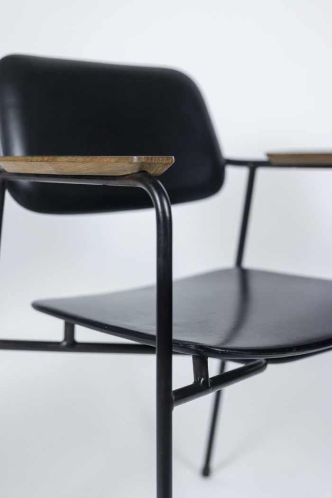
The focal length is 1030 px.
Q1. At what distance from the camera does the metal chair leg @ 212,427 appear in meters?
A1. 2.19

